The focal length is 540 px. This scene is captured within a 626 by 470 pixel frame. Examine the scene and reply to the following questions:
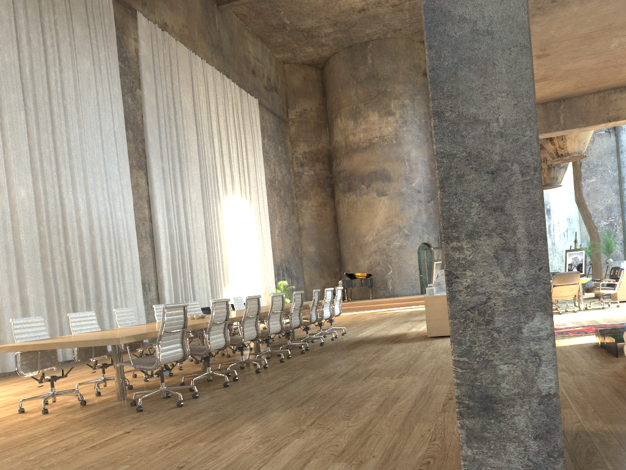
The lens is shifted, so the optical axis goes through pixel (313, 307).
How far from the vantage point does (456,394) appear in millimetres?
2502

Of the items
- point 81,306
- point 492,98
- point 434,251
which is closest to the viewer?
point 492,98

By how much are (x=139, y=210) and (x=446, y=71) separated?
12410 mm

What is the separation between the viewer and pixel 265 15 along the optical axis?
2047 centimetres

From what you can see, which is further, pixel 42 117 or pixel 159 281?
pixel 159 281

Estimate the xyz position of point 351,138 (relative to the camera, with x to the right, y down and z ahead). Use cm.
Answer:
(174, -758, 2412)

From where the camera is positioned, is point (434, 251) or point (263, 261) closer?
point (263, 261)

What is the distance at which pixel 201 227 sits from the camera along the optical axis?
1627 centimetres

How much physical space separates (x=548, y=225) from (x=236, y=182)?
12643 mm

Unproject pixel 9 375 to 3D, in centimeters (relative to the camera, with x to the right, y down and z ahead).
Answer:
(-547, 122, 968)

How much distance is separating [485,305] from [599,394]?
7.85 ft

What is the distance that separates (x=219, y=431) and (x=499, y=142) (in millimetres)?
2923

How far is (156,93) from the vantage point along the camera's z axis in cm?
1458

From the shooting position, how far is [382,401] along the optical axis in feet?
15.4

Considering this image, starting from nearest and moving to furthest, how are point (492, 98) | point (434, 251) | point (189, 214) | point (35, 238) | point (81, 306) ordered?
point (492, 98)
point (35, 238)
point (81, 306)
point (189, 214)
point (434, 251)

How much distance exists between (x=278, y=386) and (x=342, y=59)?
2181 centimetres

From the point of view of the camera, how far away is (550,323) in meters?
2.36

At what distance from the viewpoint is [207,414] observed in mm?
4862

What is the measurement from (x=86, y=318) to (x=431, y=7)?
582cm

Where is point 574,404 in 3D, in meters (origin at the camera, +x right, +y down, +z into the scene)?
(1.93, 0.72, 3.96)

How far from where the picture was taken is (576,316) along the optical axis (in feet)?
34.7

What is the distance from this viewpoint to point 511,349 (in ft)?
7.92

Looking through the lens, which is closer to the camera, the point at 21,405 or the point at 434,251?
the point at 21,405
